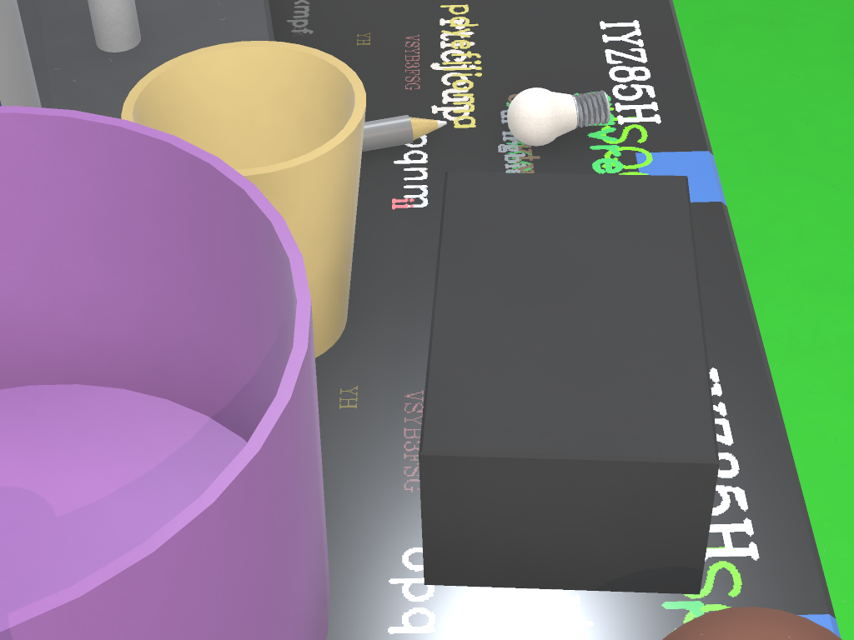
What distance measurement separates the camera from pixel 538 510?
355mm

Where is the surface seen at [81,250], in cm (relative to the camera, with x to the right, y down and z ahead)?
(-9.2, -1.8, 39.7)

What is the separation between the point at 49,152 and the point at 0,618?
0.16m

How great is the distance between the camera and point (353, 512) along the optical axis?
396 millimetres

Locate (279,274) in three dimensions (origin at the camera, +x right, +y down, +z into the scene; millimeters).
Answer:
(-33, -10, 341)

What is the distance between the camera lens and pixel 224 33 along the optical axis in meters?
0.55

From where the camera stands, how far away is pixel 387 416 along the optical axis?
1.387 ft

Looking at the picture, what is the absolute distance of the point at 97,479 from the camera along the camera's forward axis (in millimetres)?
402

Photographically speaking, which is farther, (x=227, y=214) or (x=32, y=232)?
(x=32, y=232)

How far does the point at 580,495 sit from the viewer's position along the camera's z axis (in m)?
0.35

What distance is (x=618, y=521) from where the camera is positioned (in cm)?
35.6

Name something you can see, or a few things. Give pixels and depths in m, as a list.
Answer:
- bulb (554, 114): 0.507 m

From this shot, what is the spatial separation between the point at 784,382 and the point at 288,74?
1.40 m

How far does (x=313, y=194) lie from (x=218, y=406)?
65mm

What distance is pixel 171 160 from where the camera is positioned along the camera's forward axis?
36.3 centimetres

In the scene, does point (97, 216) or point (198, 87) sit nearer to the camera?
point (97, 216)

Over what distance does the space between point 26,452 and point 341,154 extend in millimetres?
119

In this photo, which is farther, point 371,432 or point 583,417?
point 371,432
